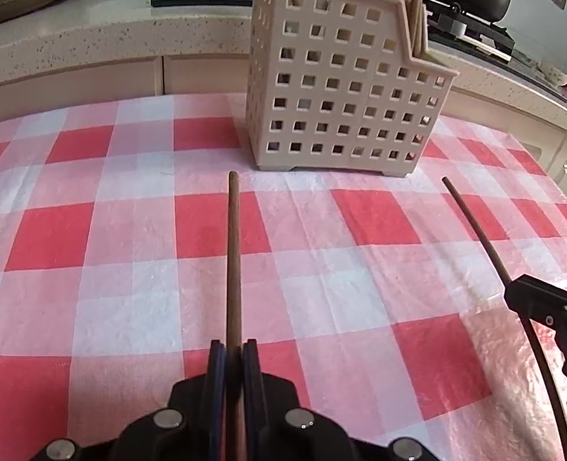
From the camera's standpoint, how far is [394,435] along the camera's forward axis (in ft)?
0.460

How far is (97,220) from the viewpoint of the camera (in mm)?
204

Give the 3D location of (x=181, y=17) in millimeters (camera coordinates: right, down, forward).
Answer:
(-84, -198, 267)

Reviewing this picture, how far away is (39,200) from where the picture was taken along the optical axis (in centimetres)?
20.9

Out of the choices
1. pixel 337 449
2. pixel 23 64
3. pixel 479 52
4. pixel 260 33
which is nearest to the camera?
pixel 337 449

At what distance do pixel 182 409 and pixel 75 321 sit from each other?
11.4 centimetres

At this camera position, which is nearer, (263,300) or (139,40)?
(263,300)

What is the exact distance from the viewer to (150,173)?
246 mm

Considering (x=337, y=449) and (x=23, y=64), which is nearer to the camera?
(x=337, y=449)

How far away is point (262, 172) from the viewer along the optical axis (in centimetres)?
26.6

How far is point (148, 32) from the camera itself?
267 mm

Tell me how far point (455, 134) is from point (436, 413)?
1.204 ft

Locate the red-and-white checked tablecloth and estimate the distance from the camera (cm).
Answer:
(55, 245), 18.4 cm

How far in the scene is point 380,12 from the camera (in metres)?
0.185

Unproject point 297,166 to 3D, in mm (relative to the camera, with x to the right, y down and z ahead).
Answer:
(12, -51, 278)

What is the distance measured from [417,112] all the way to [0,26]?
57.1 centimetres

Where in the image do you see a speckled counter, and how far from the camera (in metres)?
(100,42), 0.257 metres

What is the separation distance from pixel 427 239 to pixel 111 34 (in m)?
0.320

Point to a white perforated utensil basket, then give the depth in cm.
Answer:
[337, 81], 22.1 cm

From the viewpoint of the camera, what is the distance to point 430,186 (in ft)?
0.980
